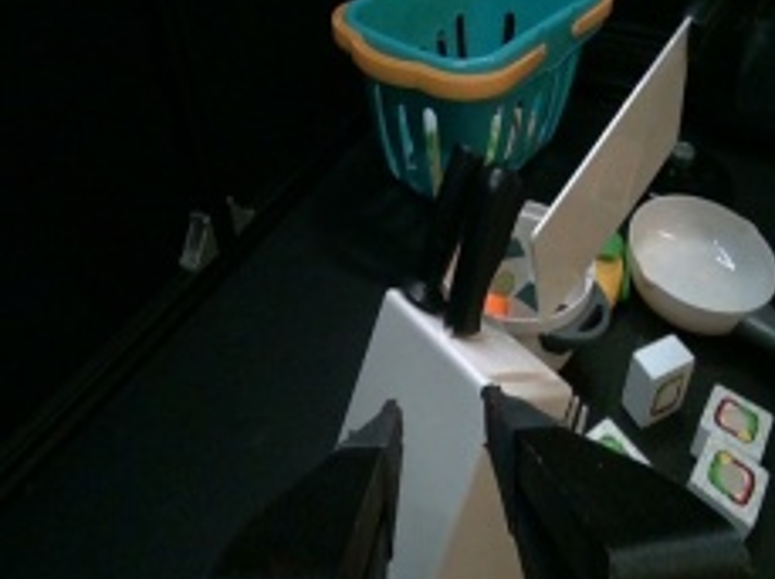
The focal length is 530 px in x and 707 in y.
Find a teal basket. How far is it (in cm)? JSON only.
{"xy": [505, 76], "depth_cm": 43.1}
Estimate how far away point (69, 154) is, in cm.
35.3
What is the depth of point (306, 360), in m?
0.40
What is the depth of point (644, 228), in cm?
46.0
